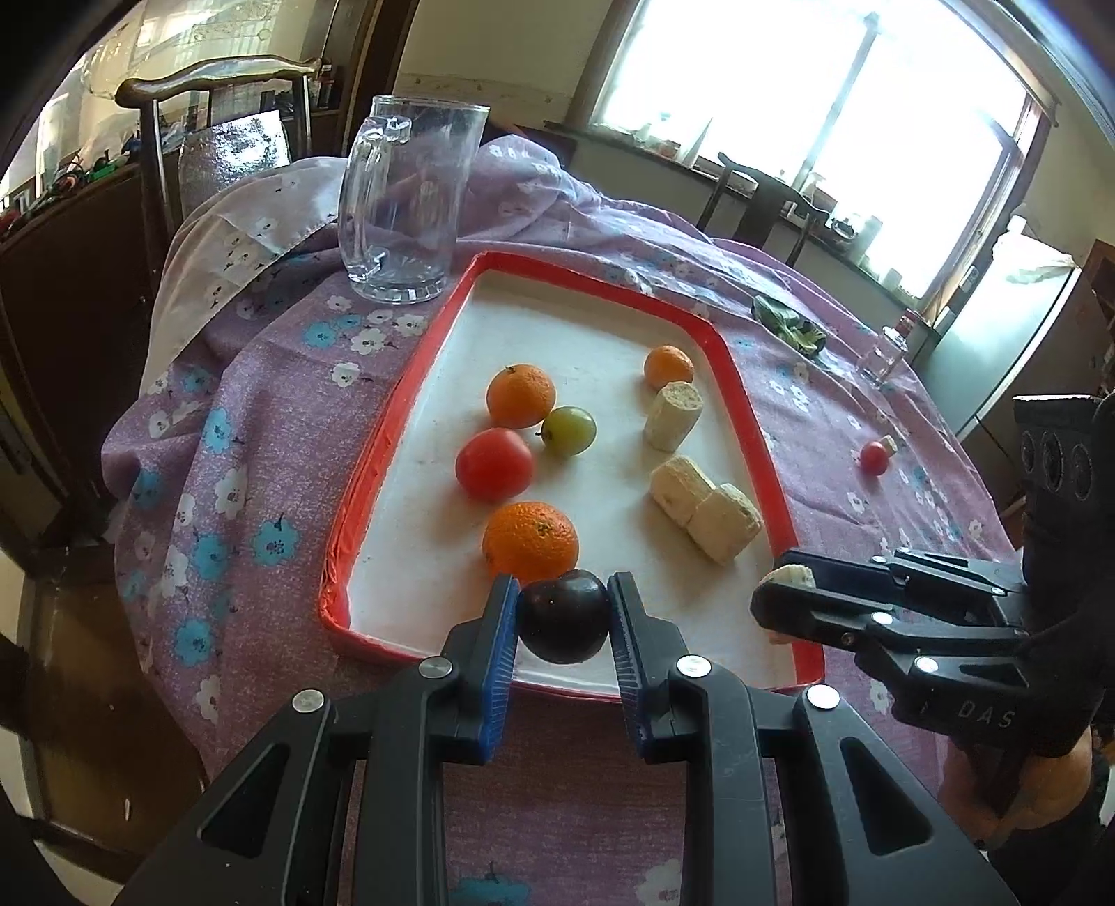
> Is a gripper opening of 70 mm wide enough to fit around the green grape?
Yes
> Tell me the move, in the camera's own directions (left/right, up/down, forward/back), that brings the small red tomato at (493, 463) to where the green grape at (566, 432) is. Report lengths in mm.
Right: 31 mm, up: 17 mm, forward: 34 mm
